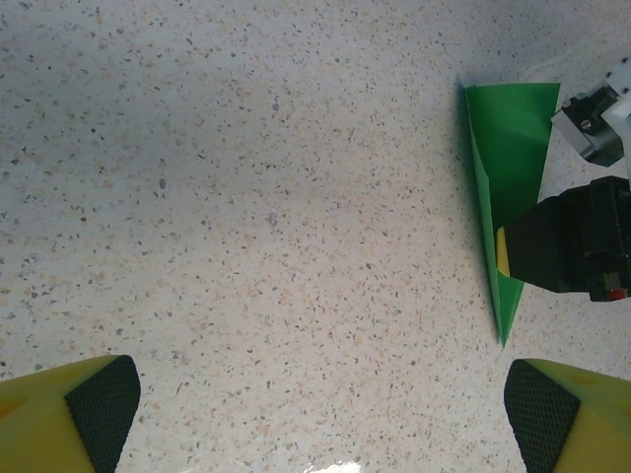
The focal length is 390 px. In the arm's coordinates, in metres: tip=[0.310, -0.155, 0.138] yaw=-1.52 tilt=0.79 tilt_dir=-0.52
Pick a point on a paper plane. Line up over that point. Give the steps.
Paper plane: at (505, 138)
Going straight down, the gripper lands at: (208, 334)
Gap right in the image ≈ 0.210 m
Gap up in the image ≈ 0.143 m
Image right, in the arm's axes = (cos(yaw), sin(yaw)) = (cos(-1.52), sin(-1.52)) = (0.051, -0.999)
Image up, in the arm's axes = (-sin(yaw), cos(yaw)) = (0.999, 0.051)
Move = gap right · image right + gap up · image up = 0.210 · (0.051, -0.999) + 0.143 · (0.999, 0.051) = (0.154, -0.202) m
New position = tip + move = (0.310, -0.155) + (0.154, -0.202) = (0.464, -0.357) m
Distance to move = √(0.154² + (-0.202)²) = 0.254 m
Lined up before moving (within 0.02 m)? 0.254 ≥ 0.02, so no
